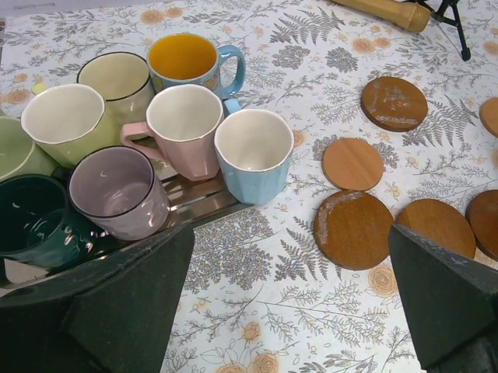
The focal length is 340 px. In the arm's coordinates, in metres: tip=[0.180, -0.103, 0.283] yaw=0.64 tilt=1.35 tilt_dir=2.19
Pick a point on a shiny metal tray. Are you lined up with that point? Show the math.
Shiny metal tray: pixel (202, 201)
Spot straight below the gripper: (272, 313)
Gap right in the picture ~ -0.097 m
Gap up in the picture ~ 0.139 m
Picture right, in the arm's axes = (cos(yaw), sin(yaw)) = (cos(0.64), sin(0.64)) = (0.802, 0.597)
Picture up, in the arm's axes = (-sin(yaw), cos(yaw)) = (-0.597, 0.802)
Move = gap right * picture right + gap up * picture up = -0.097 * (0.802, 0.597) + 0.139 * (-0.597, 0.802) = (-0.161, 0.054) m
New position = tip + move = (0.180, -0.103) + (-0.161, 0.054) = (0.019, -0.049) m
Length of the move = sqrt((-0.161)**2 + 0.054**2) = 0.170 m
Lined up (within 0.02 m)? 0.170 >= 0.02, so no
